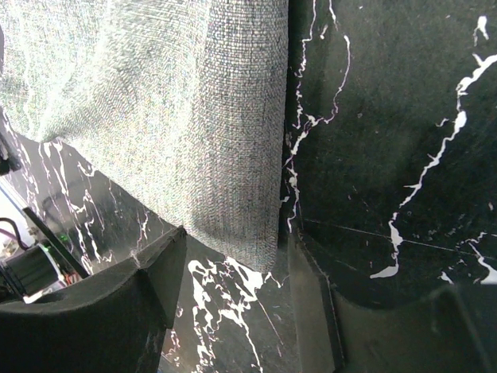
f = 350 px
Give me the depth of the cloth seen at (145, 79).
6.3 inches.

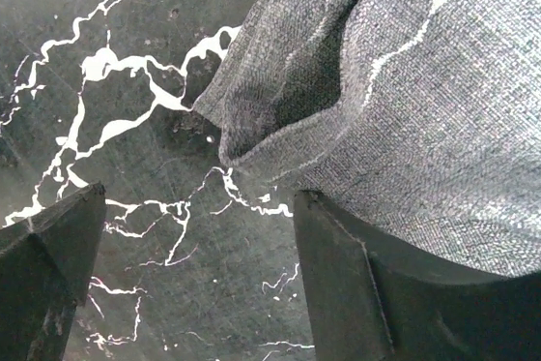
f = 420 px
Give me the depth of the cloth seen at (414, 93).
4.8 inches.

